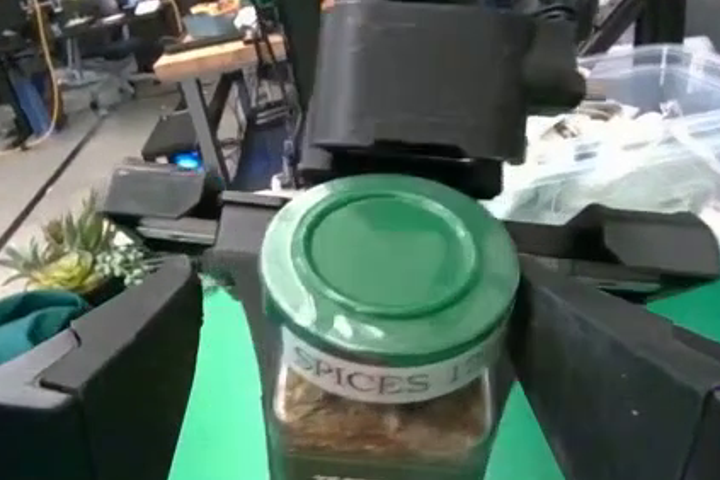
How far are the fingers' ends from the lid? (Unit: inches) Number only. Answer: 0.6
